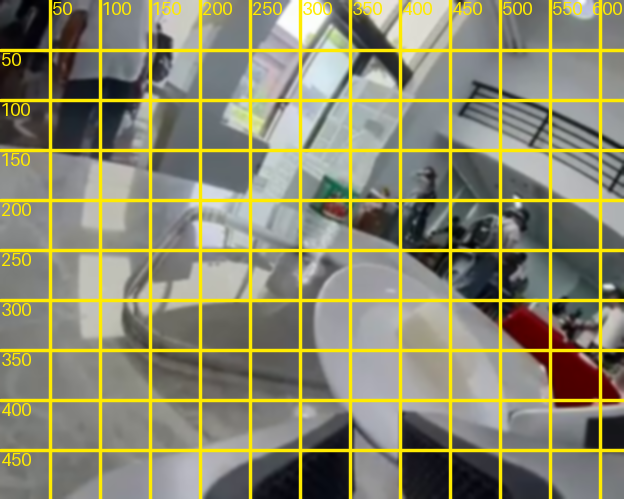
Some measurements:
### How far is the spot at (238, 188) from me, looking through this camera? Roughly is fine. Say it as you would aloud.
Six feet

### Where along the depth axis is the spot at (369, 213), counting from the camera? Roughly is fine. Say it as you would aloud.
Twelve feet

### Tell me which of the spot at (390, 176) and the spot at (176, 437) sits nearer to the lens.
The spot at (176, 437)

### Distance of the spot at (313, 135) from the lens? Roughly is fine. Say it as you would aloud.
Twelve feet

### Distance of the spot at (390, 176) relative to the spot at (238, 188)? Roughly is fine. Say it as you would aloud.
Ten feet

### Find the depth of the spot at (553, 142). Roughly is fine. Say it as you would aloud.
Ten feet

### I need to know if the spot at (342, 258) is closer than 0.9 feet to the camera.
Nope

